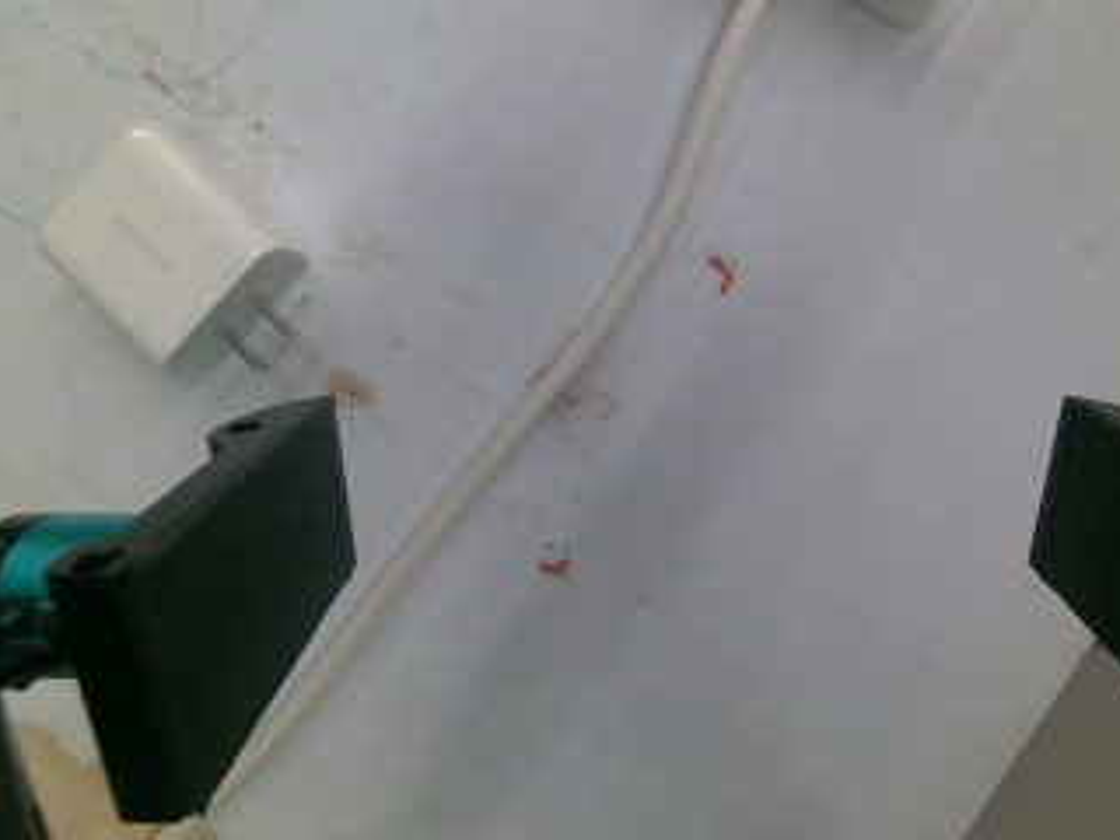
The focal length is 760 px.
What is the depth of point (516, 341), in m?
0.218
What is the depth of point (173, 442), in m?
0.227
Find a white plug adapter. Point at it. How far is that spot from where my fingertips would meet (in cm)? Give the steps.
Where the fingertips would meet: at (688, 470), depth ≈ 11.4 cm
White plug adapter: at (173, 253), depth ≈ 19.5 cm
Ahead = object depth - fingertip depth = 19.5 - 11.4 = 8.1 cm
Right of the fingertips ≈ -12.6 cm
Down from the fingertips ≈ -5.1 cm
Total distance = √(ahead² + right² + down²) = √(8.1² + (-12.6)² + (-5.1)²) = 15.8 cm
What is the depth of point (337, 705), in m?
0.226
